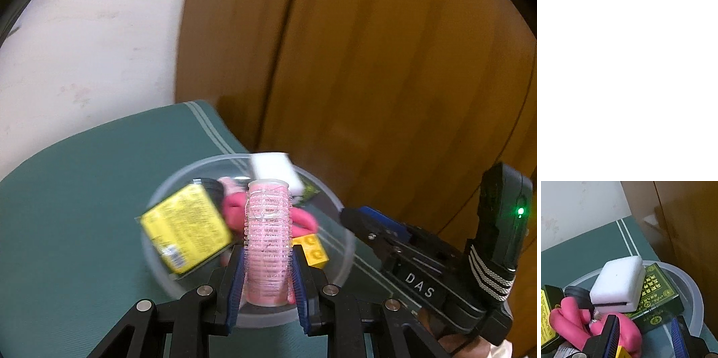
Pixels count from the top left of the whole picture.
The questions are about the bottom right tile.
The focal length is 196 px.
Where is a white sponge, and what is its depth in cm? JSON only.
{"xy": [618, 285], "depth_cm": 19.9}
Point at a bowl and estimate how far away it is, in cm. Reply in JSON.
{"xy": [691, 288], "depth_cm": 20.2}
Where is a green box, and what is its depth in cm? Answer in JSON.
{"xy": [655, 298], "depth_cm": 20.5}
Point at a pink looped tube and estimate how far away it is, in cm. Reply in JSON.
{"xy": [571, 326], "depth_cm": 16.6}
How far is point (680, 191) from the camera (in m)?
0.221
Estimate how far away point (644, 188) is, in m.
0.367
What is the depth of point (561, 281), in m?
0.362
